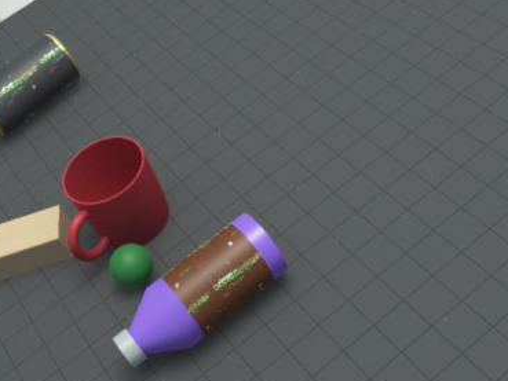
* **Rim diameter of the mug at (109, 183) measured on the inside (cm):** 8
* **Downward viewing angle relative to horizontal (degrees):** 48
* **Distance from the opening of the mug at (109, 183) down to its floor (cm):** 8
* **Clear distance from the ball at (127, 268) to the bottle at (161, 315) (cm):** 3
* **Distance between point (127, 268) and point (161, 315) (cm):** 8
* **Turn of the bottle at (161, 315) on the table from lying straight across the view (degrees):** 36
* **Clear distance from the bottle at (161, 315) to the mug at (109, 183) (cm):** 7
